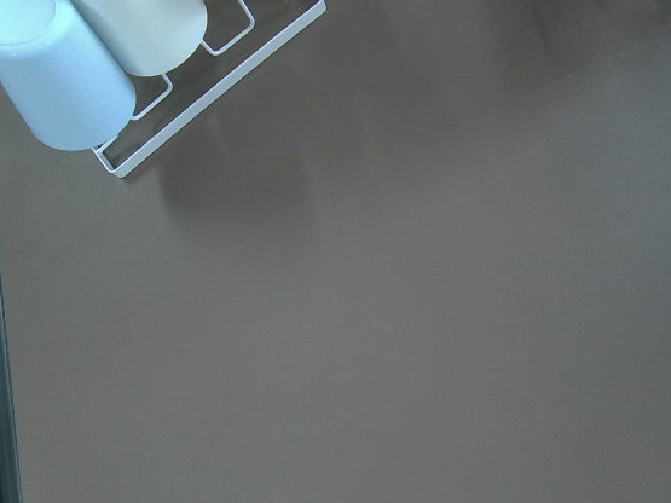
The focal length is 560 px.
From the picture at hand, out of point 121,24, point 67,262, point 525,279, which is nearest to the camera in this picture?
point 121,24

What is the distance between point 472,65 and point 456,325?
20.1 centimetres

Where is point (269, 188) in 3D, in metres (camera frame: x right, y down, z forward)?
(-0.053, -0.050, 0.448)

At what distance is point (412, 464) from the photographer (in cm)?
39.2

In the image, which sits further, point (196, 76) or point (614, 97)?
point (196, 76)

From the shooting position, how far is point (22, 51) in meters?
0.319

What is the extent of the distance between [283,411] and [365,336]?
82 millimetres

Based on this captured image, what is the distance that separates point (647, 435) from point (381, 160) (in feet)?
0.877

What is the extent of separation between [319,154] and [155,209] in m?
0.142

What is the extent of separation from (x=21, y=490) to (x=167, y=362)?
0.506ft

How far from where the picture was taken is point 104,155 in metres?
0.475

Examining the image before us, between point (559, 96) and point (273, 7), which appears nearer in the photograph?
point (559, 96)

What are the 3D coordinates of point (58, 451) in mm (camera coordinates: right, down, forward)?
(-216, 156, 439)

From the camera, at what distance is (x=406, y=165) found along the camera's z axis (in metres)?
0.431

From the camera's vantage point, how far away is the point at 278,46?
0.466m

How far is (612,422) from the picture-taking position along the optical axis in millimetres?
374

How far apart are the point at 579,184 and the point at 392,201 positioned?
5.36 inches

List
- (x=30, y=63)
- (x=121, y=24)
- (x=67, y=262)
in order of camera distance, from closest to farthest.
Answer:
1. (x=30, y=63)
2. (x=121, y=24)
3. (x=67, y=262)

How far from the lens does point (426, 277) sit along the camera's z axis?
1.357ft

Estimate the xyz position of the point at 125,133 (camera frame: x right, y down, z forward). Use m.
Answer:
(-0.176, -0.099, 0.475)

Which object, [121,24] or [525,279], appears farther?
[525,279]

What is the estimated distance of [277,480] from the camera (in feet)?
1.332

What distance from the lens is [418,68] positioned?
1.455 feet
